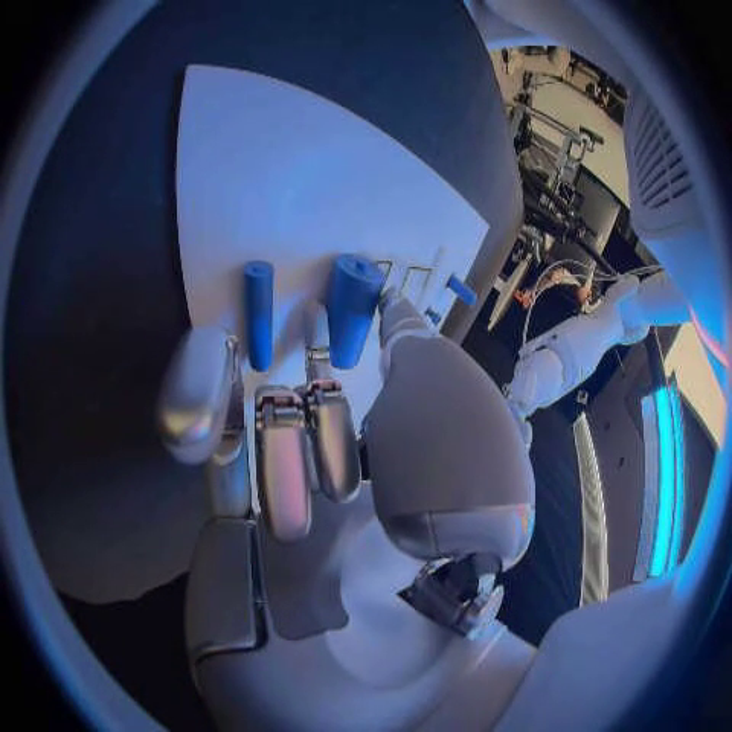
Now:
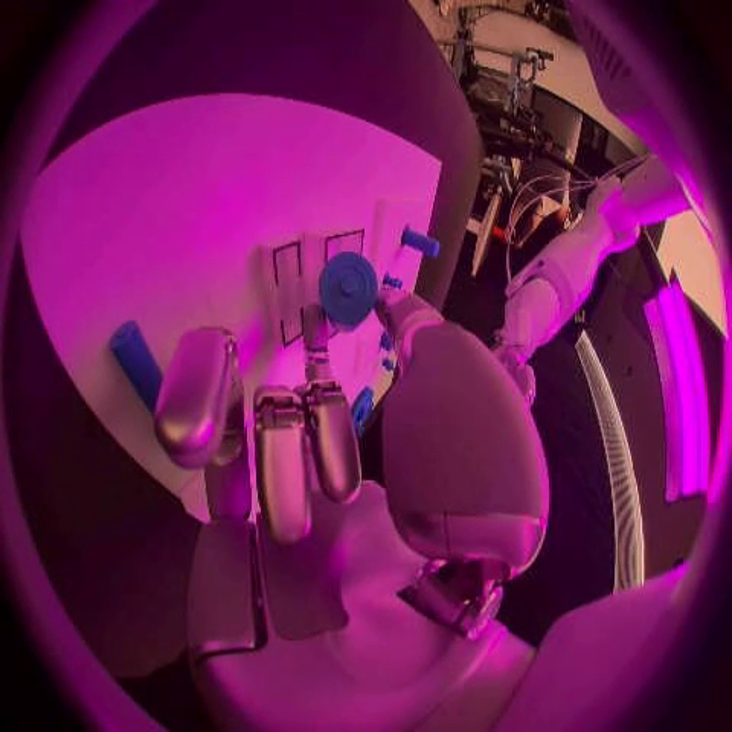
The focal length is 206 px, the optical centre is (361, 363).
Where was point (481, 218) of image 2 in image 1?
[506, 278]
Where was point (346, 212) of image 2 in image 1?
[417, 251]
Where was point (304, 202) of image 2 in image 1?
[396, 233]
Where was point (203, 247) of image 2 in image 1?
[327, 237]
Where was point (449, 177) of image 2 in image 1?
[491, 239]
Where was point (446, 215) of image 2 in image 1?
[480, 271]
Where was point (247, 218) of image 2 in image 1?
[360, 230]
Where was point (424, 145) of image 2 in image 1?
[480, 210]
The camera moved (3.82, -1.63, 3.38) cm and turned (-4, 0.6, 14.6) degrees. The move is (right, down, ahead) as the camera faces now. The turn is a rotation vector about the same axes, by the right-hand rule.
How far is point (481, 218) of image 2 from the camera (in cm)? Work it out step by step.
In image 1: (506, 278)
Lens distortion: too large to triangulate
Estimated depth ≈ 126.0 cm
